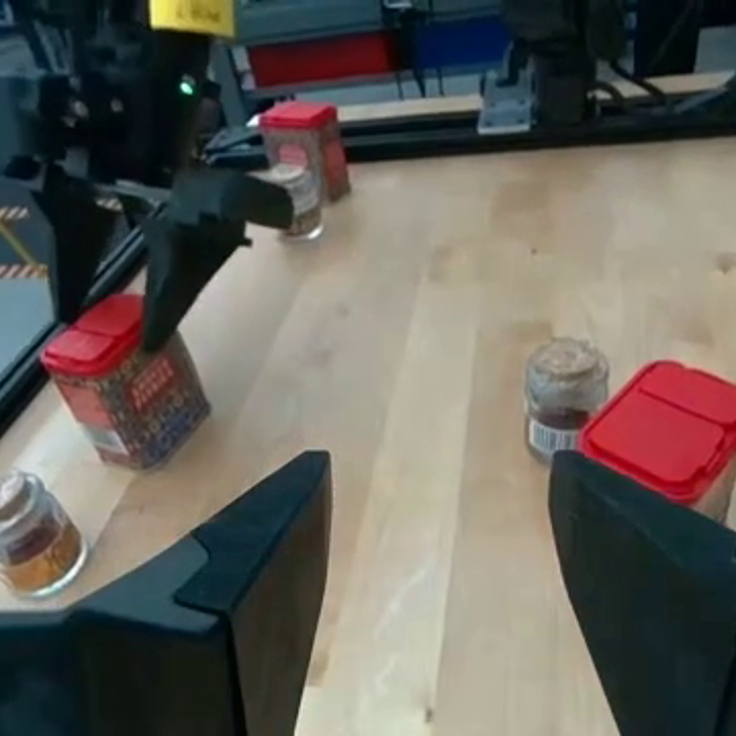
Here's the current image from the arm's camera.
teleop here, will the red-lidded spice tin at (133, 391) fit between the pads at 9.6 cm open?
yes
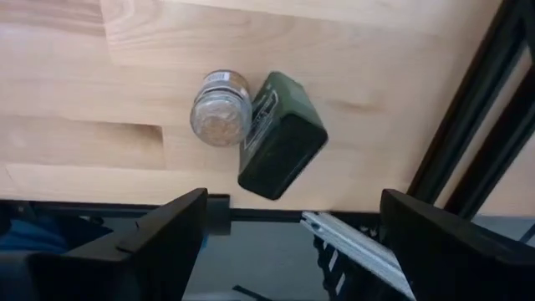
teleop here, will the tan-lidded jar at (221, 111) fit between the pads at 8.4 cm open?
yes
